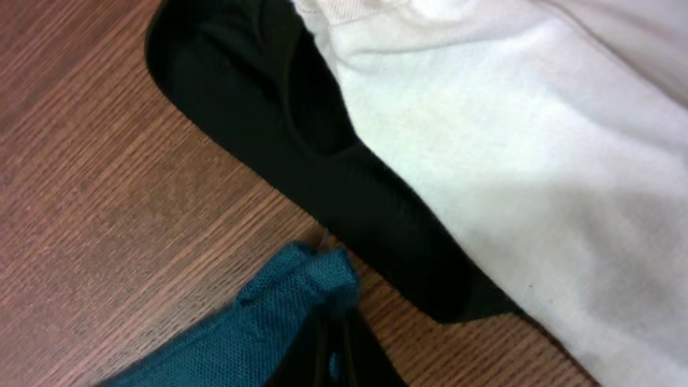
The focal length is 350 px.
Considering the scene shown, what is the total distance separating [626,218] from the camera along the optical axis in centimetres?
7.4

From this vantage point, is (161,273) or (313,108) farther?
(161,273)

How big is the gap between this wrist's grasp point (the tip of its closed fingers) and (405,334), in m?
0.020

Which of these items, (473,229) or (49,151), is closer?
(473,229)

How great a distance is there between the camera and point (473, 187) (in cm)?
8.1

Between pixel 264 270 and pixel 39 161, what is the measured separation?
4.18 inches

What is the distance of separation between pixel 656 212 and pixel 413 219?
5.2cm

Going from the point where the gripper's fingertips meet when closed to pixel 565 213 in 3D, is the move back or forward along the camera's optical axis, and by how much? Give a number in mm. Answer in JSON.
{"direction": "back", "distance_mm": 18}

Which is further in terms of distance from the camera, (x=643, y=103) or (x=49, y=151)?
(x=49, y=151)

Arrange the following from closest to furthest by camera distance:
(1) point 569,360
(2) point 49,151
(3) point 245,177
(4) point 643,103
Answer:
(4) point 643,103 → (1) point 569,360 → (3) point 245,177 → (2) point 49,151

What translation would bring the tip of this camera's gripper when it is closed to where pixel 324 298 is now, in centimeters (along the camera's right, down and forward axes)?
(-0.5, -0.3, 0.9)

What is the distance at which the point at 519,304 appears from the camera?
8.3 centimetres

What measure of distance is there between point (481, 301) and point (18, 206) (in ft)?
0.563

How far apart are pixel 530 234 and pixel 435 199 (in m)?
0.023

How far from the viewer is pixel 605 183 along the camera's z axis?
7.4cm

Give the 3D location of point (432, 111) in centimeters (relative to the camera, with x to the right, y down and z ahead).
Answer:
(2.1, -1.8, 7.9)

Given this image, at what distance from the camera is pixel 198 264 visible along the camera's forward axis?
0.117 metres

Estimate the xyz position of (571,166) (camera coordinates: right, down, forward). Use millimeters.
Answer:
(50, -6, 75)

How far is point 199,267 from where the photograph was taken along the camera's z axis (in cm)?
11.6

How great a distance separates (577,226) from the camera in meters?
0.077

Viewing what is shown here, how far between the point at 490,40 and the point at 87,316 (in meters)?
0.154

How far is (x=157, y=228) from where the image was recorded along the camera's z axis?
0.121m

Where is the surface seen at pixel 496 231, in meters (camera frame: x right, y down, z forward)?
(0.036, 0.009, 0.081)

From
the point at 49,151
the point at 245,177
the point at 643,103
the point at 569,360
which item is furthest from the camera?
the point at 49,151

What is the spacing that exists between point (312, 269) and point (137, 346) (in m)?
0.070

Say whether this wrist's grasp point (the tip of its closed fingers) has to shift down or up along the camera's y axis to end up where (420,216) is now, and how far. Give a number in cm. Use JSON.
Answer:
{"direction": "up", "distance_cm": 2.8}

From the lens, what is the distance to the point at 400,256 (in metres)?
0.098
